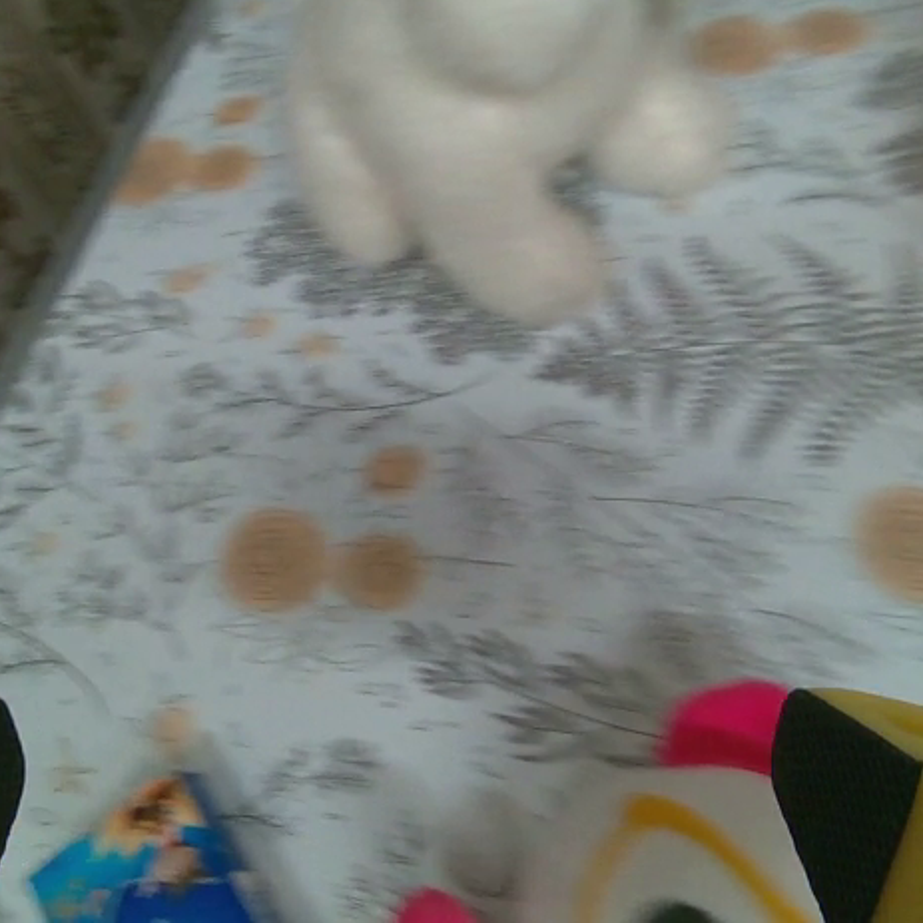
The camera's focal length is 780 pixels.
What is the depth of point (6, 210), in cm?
41.0
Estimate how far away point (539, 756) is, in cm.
23.9
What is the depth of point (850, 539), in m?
0.249
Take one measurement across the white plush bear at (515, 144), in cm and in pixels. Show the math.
True span ≈ 16.8 cm
Edges: (294, 144), (726, 144)
Span in pixels = 726 − 294 = 432 px
